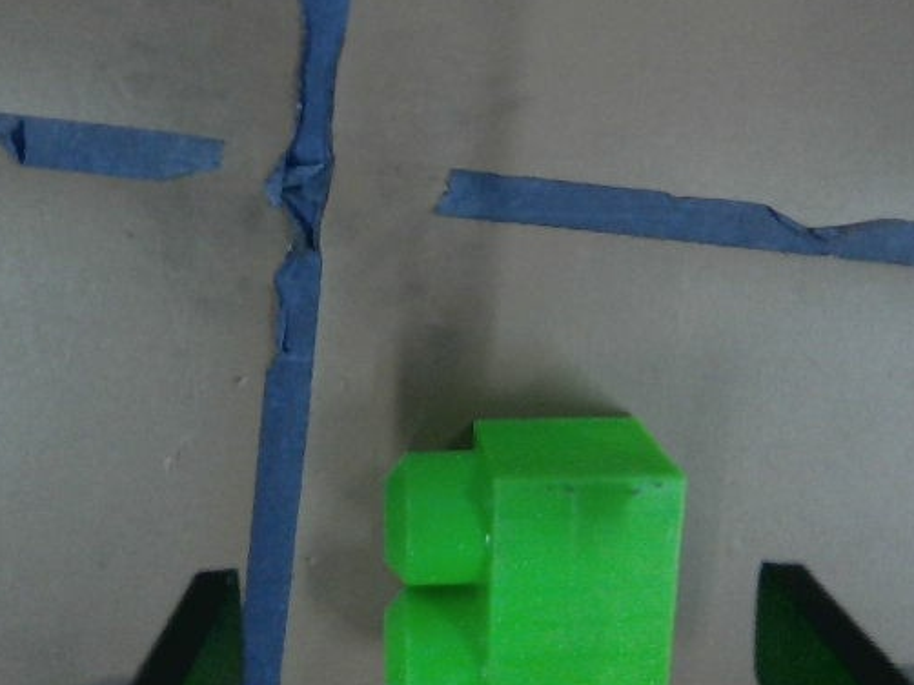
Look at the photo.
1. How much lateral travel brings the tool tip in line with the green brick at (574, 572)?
15 millimeters right
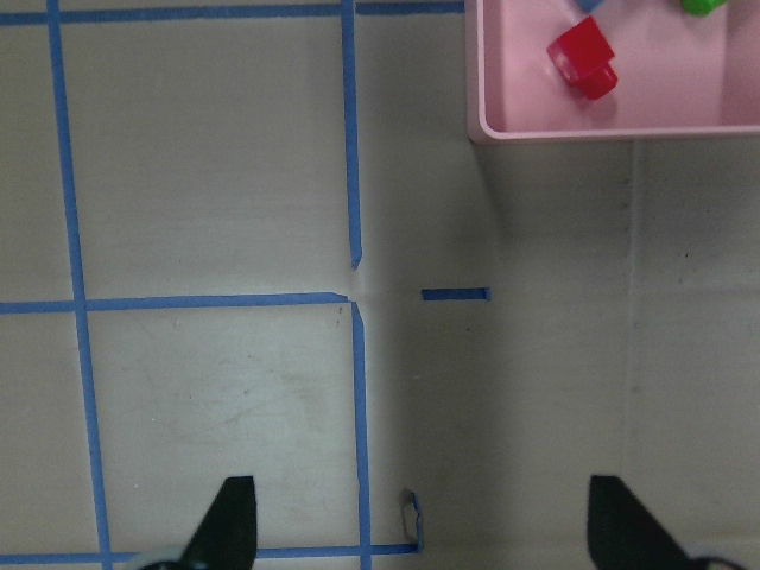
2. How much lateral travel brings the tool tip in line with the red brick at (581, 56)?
140 millimeters right
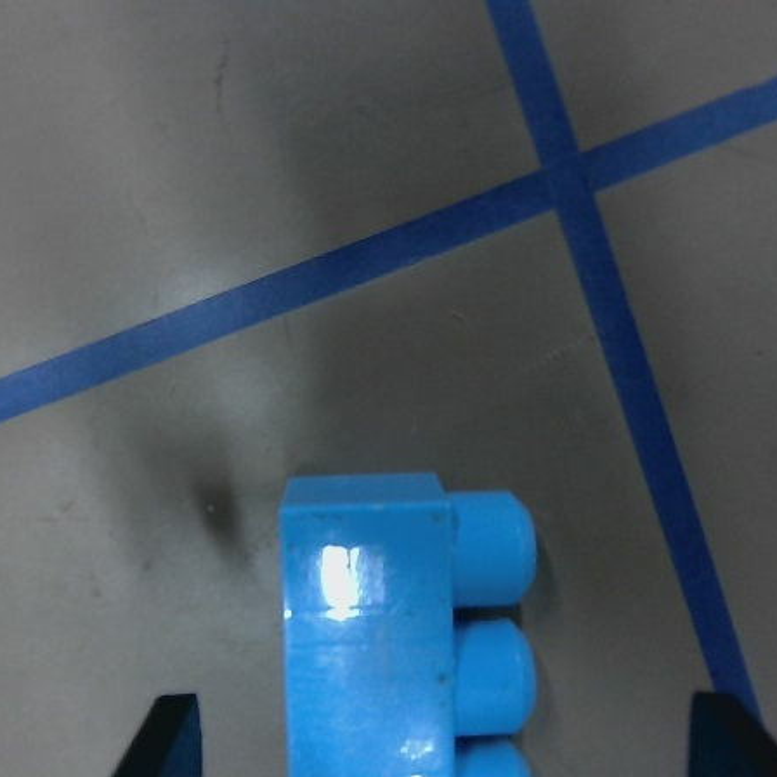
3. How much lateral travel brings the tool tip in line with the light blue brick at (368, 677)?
17 millimeters left
